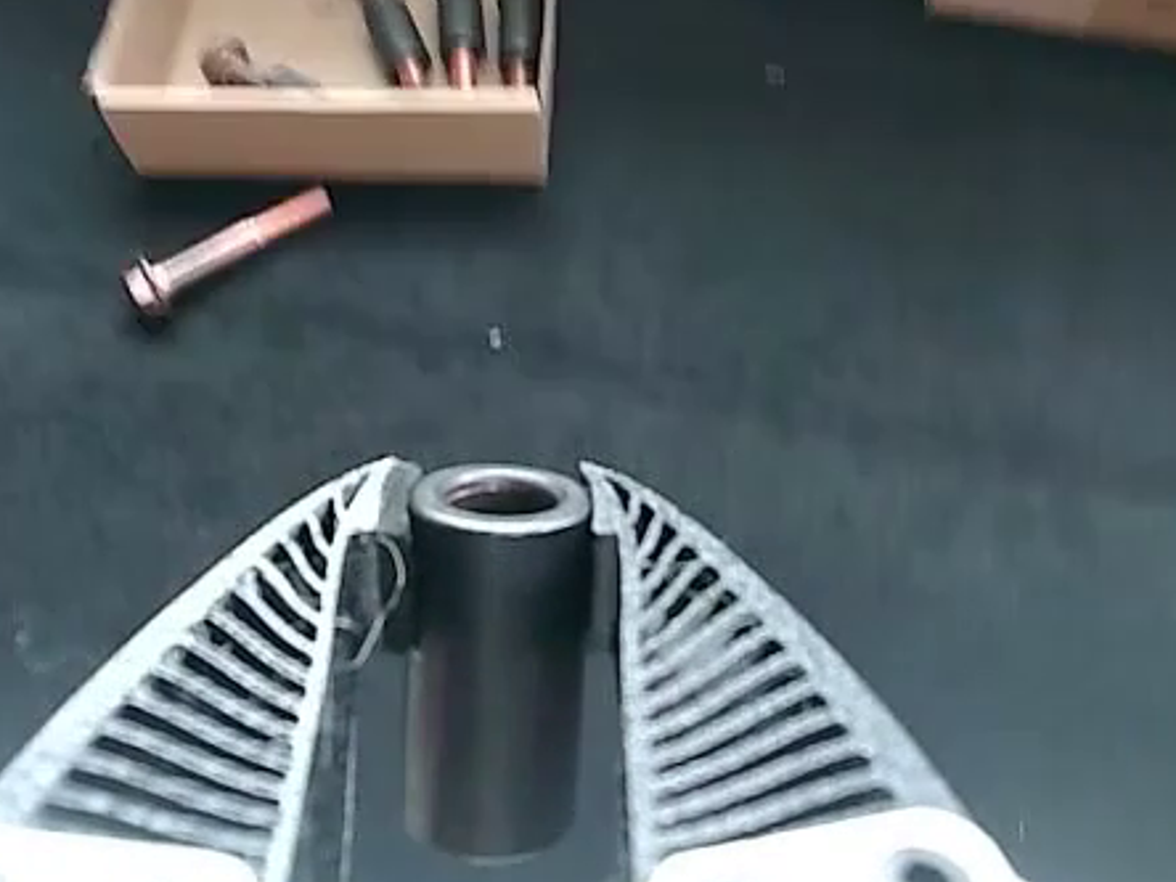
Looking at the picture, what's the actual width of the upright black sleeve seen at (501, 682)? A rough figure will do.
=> 0.02 meters
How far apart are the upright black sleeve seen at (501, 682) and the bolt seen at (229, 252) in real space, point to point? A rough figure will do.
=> 0.32 meters
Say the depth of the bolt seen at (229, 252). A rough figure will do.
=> 0.42 meters
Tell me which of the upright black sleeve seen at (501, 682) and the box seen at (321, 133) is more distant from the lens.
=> The box
